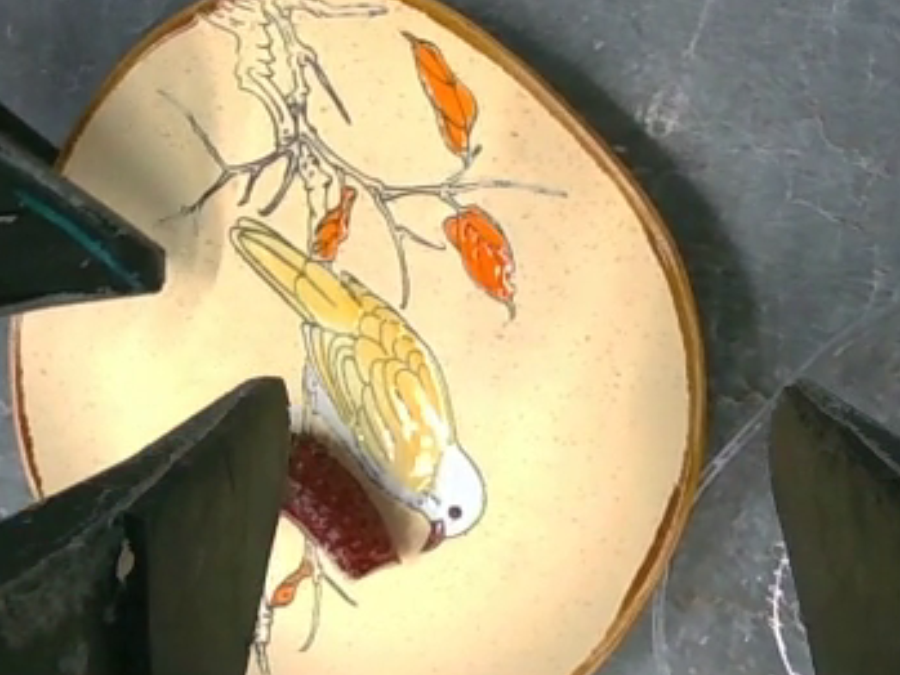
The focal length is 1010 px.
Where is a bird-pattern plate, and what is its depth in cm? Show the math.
Position in the image: (393, 228)
Opposite edges: (118, 70), (599, 660)
Size in the image = sqrt((599 - 118)**2 + (660 - 70)**2) = 761 px
True size ~ 19.3 cm
Distance = focal length * true size / size in the image = 1010 * 19.3 / 761 = 25.6 cm
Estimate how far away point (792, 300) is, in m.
0.231
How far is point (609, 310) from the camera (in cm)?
23.0
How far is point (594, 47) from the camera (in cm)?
24.5
